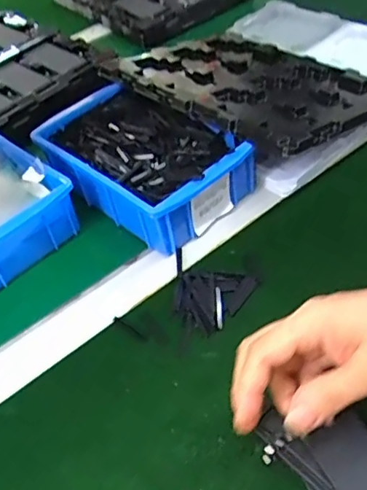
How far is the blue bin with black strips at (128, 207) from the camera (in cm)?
52.4
